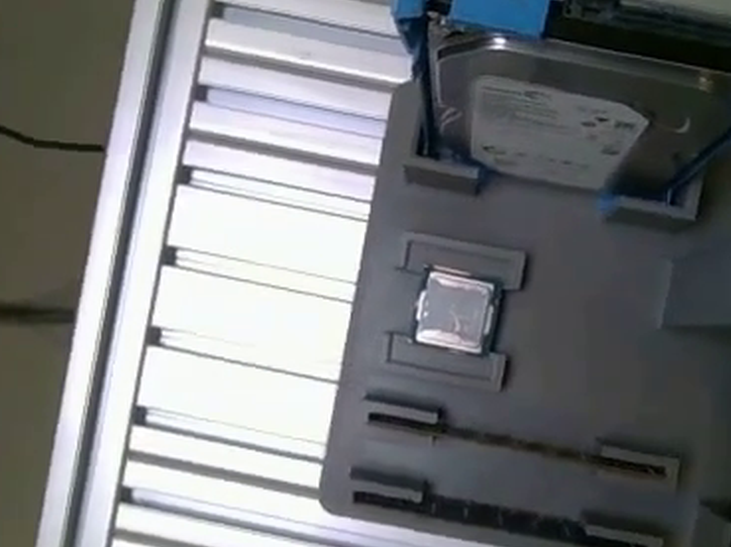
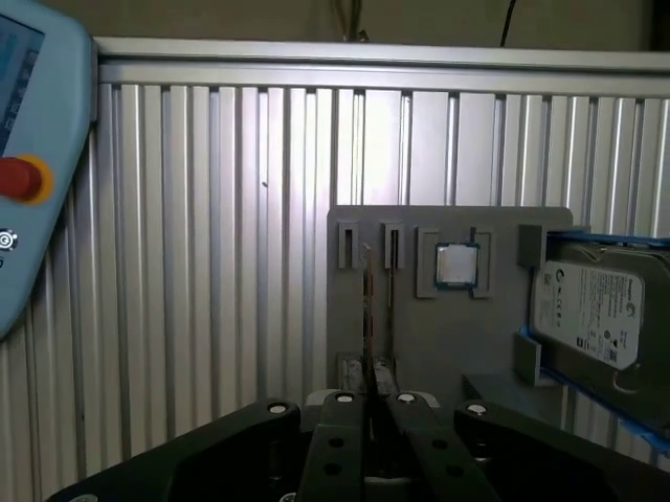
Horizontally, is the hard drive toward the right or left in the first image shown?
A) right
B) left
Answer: A
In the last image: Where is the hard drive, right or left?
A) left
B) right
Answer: B
